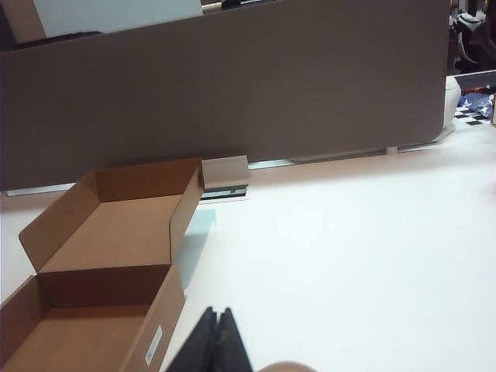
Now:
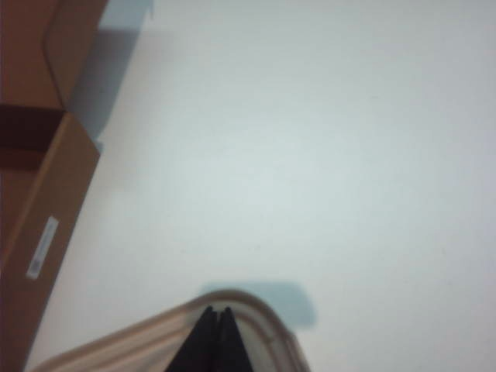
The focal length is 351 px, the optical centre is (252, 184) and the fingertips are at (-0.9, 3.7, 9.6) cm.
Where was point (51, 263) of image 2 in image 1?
[157, 358]
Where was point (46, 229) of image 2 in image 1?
[156, 333]
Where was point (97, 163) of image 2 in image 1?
[183, 305]
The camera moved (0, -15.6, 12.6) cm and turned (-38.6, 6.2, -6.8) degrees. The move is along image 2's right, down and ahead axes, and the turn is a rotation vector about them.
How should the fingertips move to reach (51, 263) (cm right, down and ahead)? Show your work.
Match in image 1: (157, 358)
Lens distortion: small
Without the rotation = (157, 358) rotated by (38.6, -6.2, 6.8) degrees = (117, 96)
Shift in y = 96 − 263 = -167 px
Pixels from centre = 96 − 184 = -88 px
Depth = (focal length × move down − pixels from centre × move ahead) / shift = (351 × (-15.6) − (-88) × 12.6) / (-167) = (-5475.6 − (-1108.8)) / (-167) = -4366.8 / (-167) = 26.1 cm
Right of the camera = (x − centre x) × depth / focal length = (51 − 252) × 26.1 / 351 = -14.9 cm
Down from the camera = (y − centre y) × depth / focal length = (263 − 184) × 26.1 / 351 = 5.9 cm
Offset = (right, down, depth) − fingertips = (-14.9, 5.9, 26.1) − (-0.9, 3.7, 9.6) = (-14.0, 2.2, 16.5) cm
If I closed now, would that point be between the fingertips? no
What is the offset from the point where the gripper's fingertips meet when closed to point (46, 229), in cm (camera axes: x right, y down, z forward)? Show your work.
Match in image 1: (156, 333)
Lens distortion: small
Without the rotation = (156, 333) rotated by (38.6, -6.2, 6.8) degrees = (114, 72)
Shift in y = 72 − 229 = -157 px
Pixels from centre = 72 − 184 = -112 px
Depth = (focal length × move down − pixels from centre × move ahead) / shift = (351 × (-15.6) − (-112) × 12.6) / (-157) = (-5475.6 − (-1411.2)) / (-157) = -4064.4 / (-157) = 25.9 cm
Right of the camera = (x − centre x) × depth / focal length = (46 − 252) × 25.9 / 351 = -15.2 cm
Down from the camera = (y − centre y) × depth / focal length = (229 − 184) × 25.9 / 351 = 3.3 cm
Offset = (right, down, depth) − fingertips = (-15.2, 3.3, 25.9) − (-0.9, 3.7, 9.6) = (-14.3, -0.4, 16.3) cm
If I closed now, would that point be between the fingertips? no
